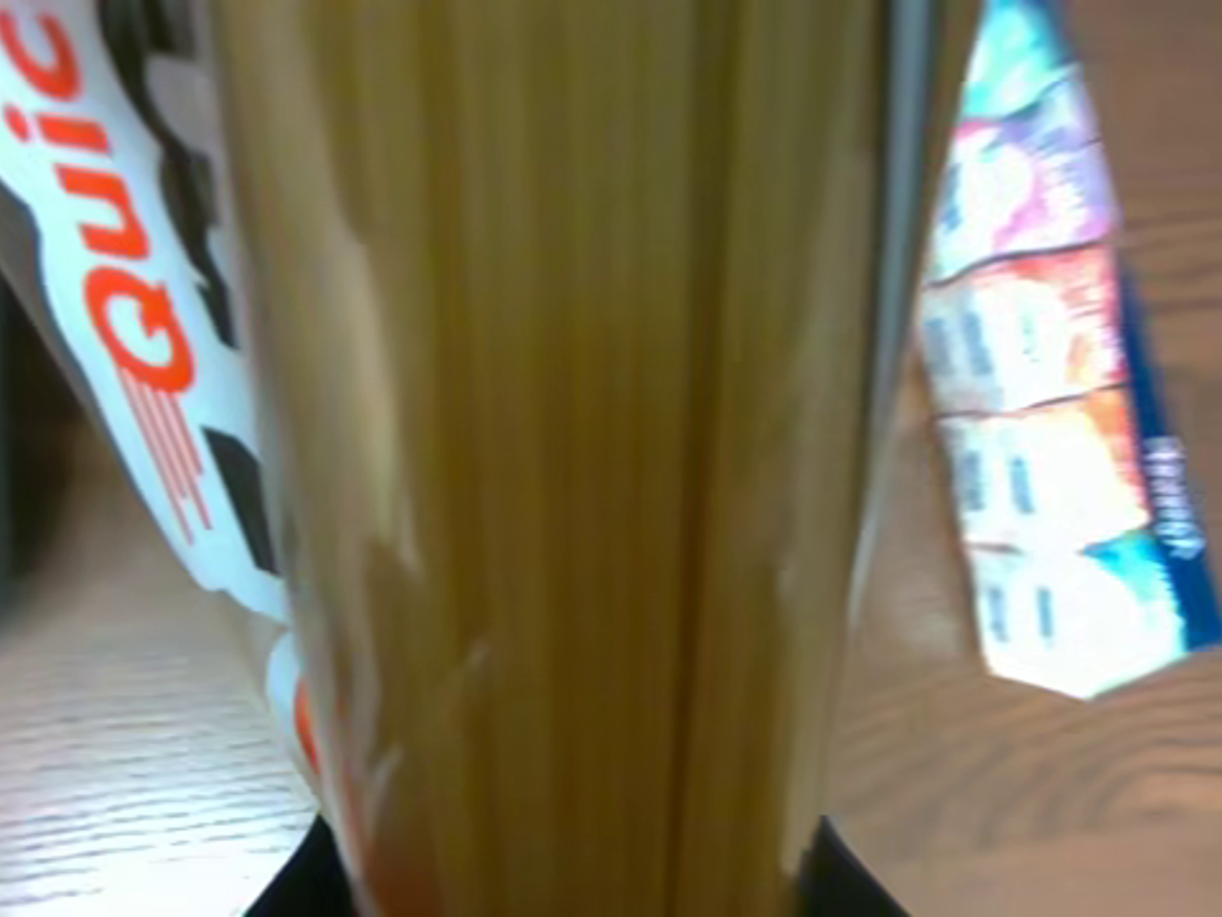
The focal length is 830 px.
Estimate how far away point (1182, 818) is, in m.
0.36
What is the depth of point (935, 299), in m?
0.33
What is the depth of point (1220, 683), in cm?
36.6
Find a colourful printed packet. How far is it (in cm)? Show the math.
Location: (1085, 546)
Edges: (965, 95), (1117, 687)
Span in the image = √((1117 − 965)² + (687 − 95)²) = 611 px
Real span ≈ 22.3 cm
Distance from the camera = focal length × real span / span in the image = 830 × 22.3 / 611 = 30.3 cm
